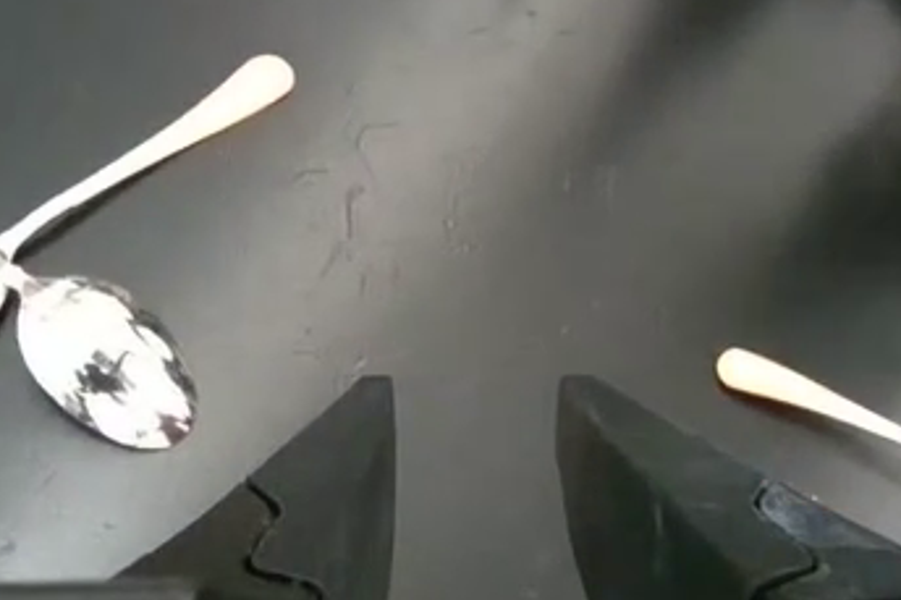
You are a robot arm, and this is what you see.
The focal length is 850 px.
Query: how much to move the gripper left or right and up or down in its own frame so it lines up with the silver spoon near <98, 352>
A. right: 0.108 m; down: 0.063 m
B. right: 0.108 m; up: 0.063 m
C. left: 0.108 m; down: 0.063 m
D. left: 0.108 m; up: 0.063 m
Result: C
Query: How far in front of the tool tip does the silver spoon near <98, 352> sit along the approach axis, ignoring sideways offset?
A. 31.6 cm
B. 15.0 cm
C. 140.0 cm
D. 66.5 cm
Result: B
